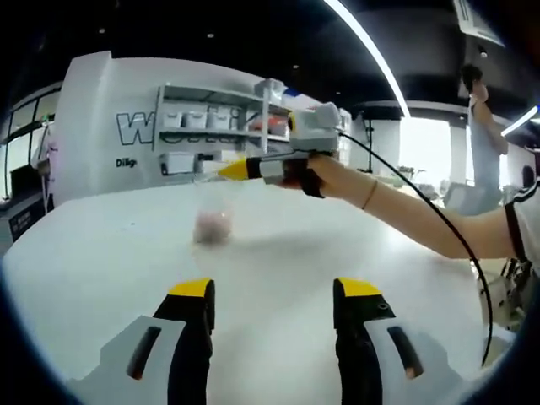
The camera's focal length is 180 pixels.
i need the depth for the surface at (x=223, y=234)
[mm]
311 millimeters.
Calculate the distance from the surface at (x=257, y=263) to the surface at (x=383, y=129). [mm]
Somewhere around 5726 millimeters.
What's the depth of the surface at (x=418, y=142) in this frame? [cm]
I'd estimate 358.5 centimeters.
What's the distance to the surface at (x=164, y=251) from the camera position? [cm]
It's about 25.2 centimeters away.
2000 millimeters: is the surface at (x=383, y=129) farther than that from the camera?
Yep
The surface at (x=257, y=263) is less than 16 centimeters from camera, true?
Nope
